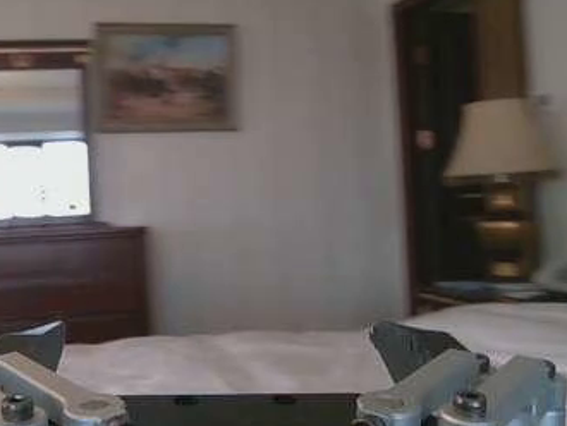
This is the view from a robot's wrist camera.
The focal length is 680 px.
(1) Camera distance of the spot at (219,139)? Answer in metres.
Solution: Roughly 3.77 metres.
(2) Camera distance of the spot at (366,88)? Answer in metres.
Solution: Roughly 4.05 metres.
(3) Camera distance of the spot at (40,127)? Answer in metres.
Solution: Roughly 3.43 metres.
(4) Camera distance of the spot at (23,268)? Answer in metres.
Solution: Roughly 3.00 metres.
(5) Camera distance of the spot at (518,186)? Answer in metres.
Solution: Roughly 2.79 metres.
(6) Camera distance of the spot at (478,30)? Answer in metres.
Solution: Roughly 3.23 metres.
